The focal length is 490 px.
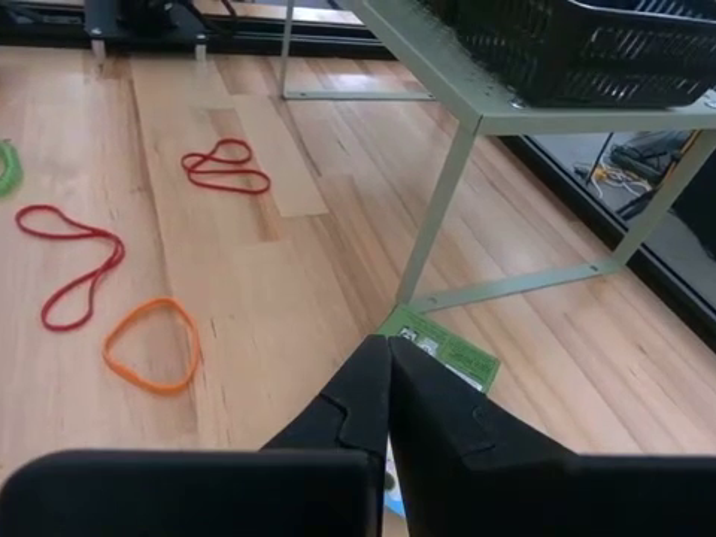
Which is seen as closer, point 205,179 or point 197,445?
point 197,445

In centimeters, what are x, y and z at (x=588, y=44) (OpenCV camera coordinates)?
(11.1, -10.9, 23.5)

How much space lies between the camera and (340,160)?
471 mm

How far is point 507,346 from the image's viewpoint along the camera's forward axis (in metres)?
0.343

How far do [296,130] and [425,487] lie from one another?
0.460 meters

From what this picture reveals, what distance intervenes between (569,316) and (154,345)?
301mm

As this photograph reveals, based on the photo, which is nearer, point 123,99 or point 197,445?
point 197,445

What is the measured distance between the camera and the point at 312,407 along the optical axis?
0.233 feet

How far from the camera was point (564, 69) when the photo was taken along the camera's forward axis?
0.808ft

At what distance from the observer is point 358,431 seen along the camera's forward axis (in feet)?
0.208

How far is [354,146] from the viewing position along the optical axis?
494mm

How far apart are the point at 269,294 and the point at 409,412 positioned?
26.1cm

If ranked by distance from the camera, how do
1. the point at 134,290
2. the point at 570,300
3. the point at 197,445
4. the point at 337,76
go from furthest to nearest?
the point at 337,76 → the point at 570,300 → the point at 134,290 → the point at 197,445

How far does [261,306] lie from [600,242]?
1.089 ft

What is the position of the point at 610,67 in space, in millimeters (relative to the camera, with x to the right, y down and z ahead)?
(131, -104, 253)

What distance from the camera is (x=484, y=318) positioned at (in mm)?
358

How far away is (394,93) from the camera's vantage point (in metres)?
0.605
